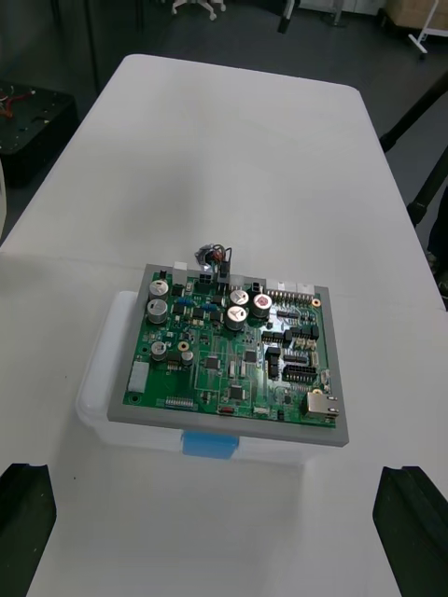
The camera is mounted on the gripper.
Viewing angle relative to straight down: 40 degrees
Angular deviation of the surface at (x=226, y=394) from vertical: 86 degrees
